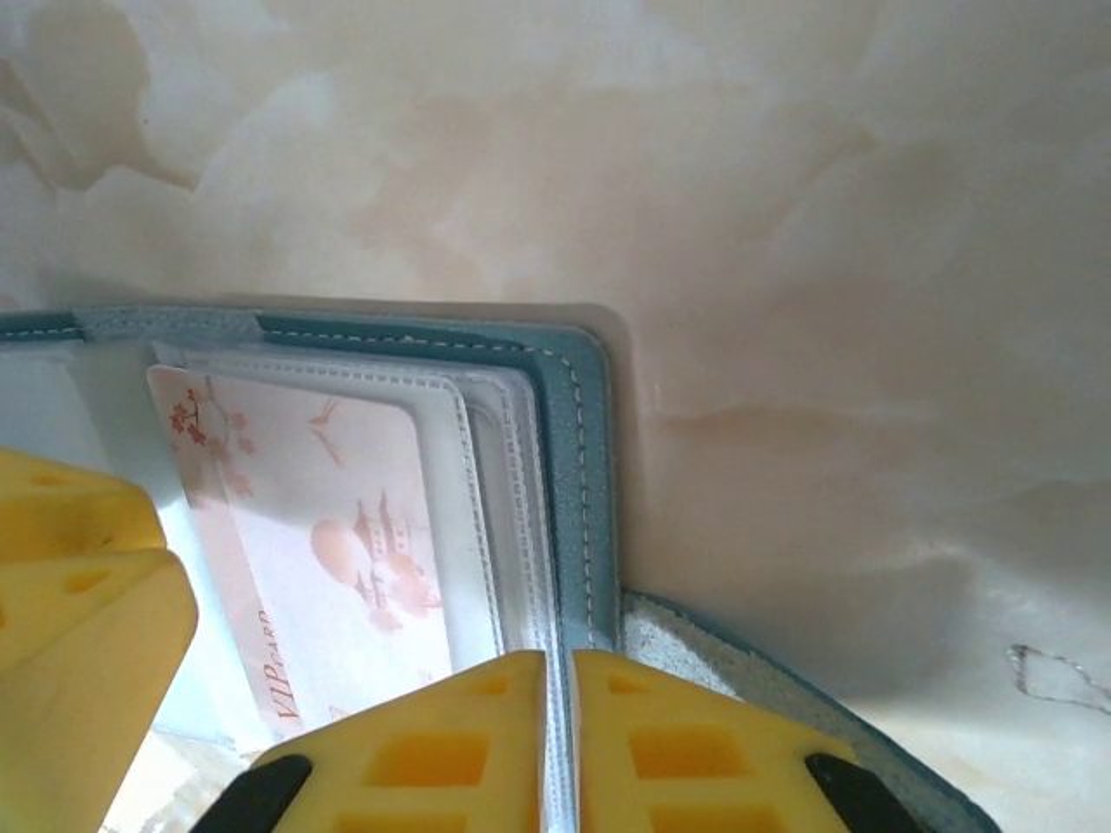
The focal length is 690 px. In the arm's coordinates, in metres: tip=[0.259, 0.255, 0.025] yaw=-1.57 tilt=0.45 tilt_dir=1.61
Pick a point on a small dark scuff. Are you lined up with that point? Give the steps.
Small dark scuff: at (1051, 677)
Going straight down, the gripper lands at: (589, 634)
Error right in the picture ≈ 0.057 m
Error up in the picture ≈ 0.010 m, after correcting for the viewing angle (in raw pixels, the point is below the landing spot)
Picture right, in the arm's axes = (cos(yaw), sin(yaw)) = (cos(-1.57), sin(-1.57)) = (0.001, -1.000)
Picture up, in the arm's axes = (-sin(yaw), cos(yaw)) = (1.000, 0.001)
Move = error right · picture right + error up · picture up = 0.057 · (0.001, -1.000) + 0.010 · (1.000, 0.001) = (0.010, -0.057) m
Goal = tip + move = (0.259, 0.255) + (0.010, -0.057) = (0.269, 0.198) m
Length of the move = √(0.010² + (-0.057)²) = 0.058 m
Lined up (within 0.02 m)? 0.058 ≥ 0.02, so no
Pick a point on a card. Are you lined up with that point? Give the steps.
Card: at (302, 481)
Going straight down, the gripper lands at: (589, 634)
Error right in the picture ≈ -0.048 m
Error up in the picture ≈ 0.017 m
Picture right, in the arm's axes = (cos(yaw), sin(yaw)) = (cos(-1.57), sin(-1.57)) = (0.001, -1.000)
Picture up, in the arm's axes = (-sin(yaw), cos(yaw)) = (1.000, 0.001)
Move = error right · picture right + error up · picture up = -0.048 · (0.001, -1.000) + 0.017 · (1.000, 0.001) = (0.017, 0.048) m
Goal = tip + move = (0.259, 0.255) + (0.017, 0.048) = (0.276, 0.303) m
Length of the move = √(0.017² + 0.048²) = 0.051 m
Lined up (within 0.02 m)? 0.051 ≥ 0.02, so no
